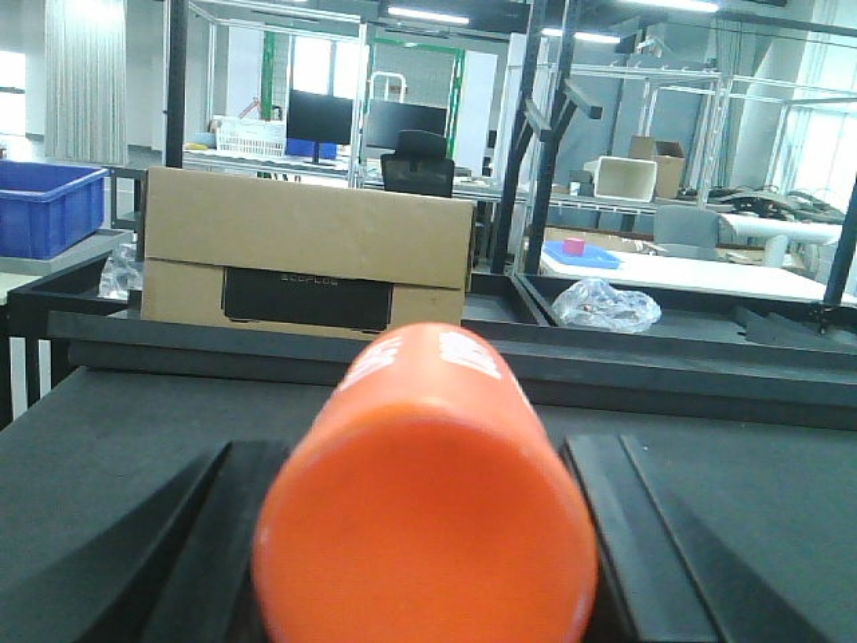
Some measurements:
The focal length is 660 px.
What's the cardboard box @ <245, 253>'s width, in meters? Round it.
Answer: 0.21
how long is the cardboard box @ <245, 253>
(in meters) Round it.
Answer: 0.44
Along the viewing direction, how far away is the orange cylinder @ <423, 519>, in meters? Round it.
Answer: 0.08
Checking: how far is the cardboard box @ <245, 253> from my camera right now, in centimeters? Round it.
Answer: 92
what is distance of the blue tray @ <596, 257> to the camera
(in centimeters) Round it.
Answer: 219
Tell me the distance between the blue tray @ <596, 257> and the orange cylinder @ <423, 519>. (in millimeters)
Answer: 2196
